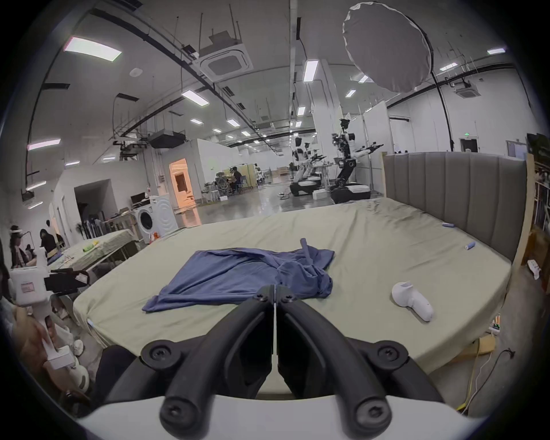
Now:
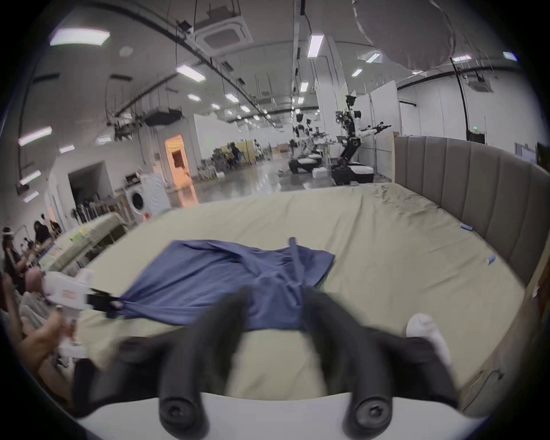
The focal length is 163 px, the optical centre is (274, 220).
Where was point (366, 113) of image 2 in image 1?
[360, 133]
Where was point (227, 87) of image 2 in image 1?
[228, 112]
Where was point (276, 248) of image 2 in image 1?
[289, 250]
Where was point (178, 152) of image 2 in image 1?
[181, 175]
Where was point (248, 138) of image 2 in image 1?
[249, 162]
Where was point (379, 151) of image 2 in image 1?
[375, 170]
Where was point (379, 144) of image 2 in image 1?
[374, 163]
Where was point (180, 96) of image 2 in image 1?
[184, 120]
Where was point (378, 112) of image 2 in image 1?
[371, 132]
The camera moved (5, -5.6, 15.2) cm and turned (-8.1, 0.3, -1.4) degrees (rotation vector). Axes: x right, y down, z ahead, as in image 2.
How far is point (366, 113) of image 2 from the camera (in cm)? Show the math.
Same point in image 1: (360, 133)
Lens distortion: too large to triangulate
Depth by eye ≈ 265.9 cm
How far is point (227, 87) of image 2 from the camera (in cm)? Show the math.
Same point in image 1: (228, 112)
Lens distortion: too large to triangulate
Depth by eye ≈ 577.2 cm
